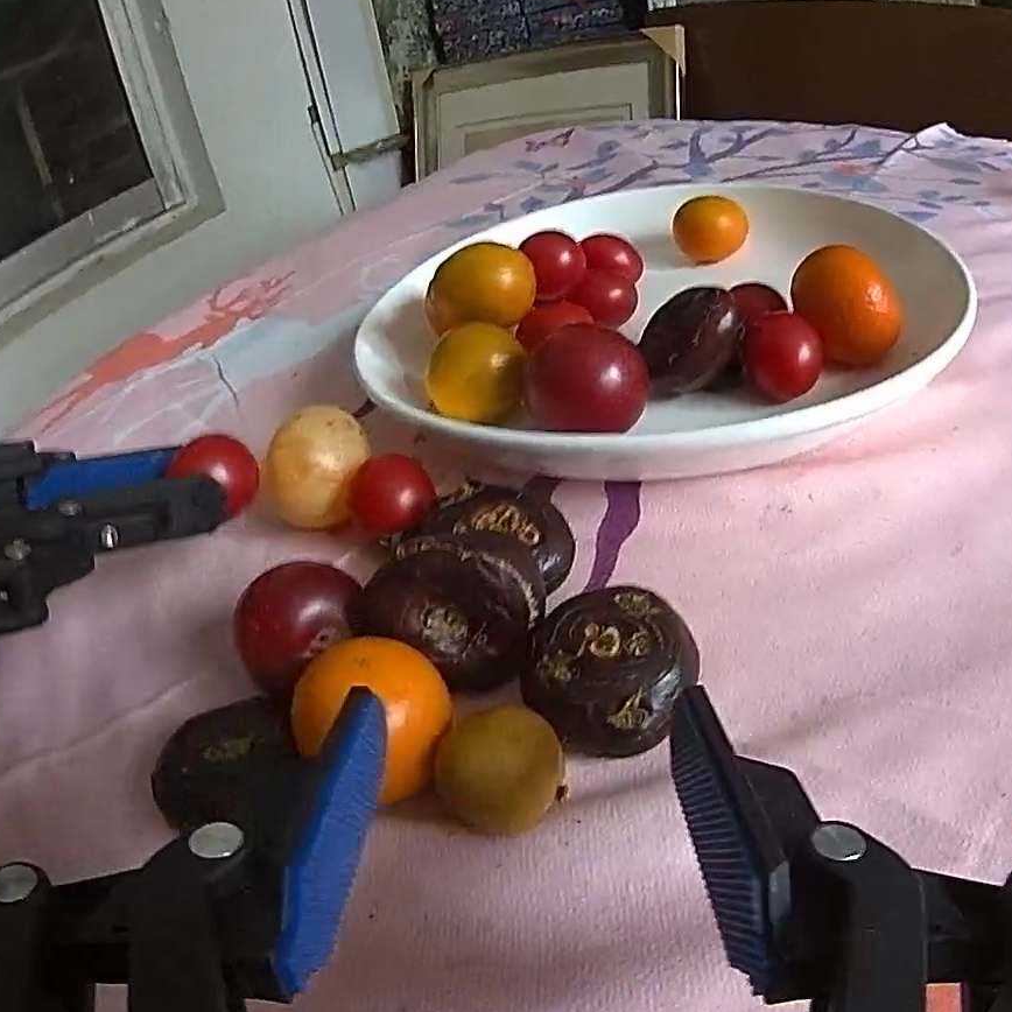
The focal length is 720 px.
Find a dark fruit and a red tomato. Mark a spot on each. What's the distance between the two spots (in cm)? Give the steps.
Dark fruit: pixel (613, 662), depth ≈ 15.3 cm
Red tomato: pixel (218, 457), depth ≈ 20.8 cm
Offset in the image plane ≈ 12.5 cm
Depth offset = 20.8 - 15.3 = 5.5 cm
Distance = √(offset in the image plane² + depth offset²) = √(12.5² + 5.5²) = 13.7 cm
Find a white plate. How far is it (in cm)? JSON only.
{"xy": [399, 357], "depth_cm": 30.0}
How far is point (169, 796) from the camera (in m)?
0.144
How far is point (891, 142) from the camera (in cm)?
51.3
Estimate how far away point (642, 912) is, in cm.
12.4
